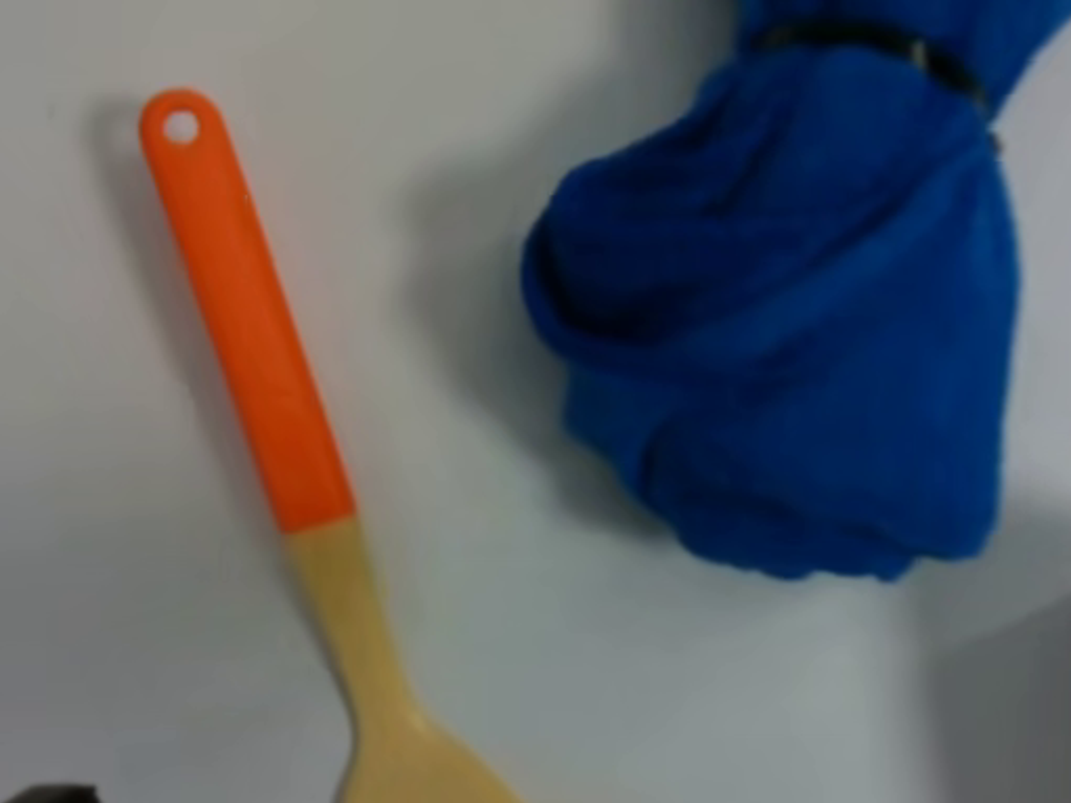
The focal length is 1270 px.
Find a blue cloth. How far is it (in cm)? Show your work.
Location: (772, 288)
Endpoints: (542, 214), (1015, 300)
Size in the image = √((1015 - 542)² + (300 - 214)²) = 481 px
True size ≈ 7.7 cm
Distance from the camera = focal length × true size / size in the image = 1270 × 7.7 / 481 = 20.3 cm
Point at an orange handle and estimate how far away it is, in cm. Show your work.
Location: (189, 149)
Endpoints: (169, 93), (322, 522)
Size in the image = √((322 - 169)² + (522 - 93)²) = 455 px
True size ≈ 7.6 cm
Distance from the camera = focal length × true size / size in the image = 1270 × 7.6 / 455 = 21.2 cm
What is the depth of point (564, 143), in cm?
24.2
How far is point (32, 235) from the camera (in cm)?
22.8
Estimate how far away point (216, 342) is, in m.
0.218
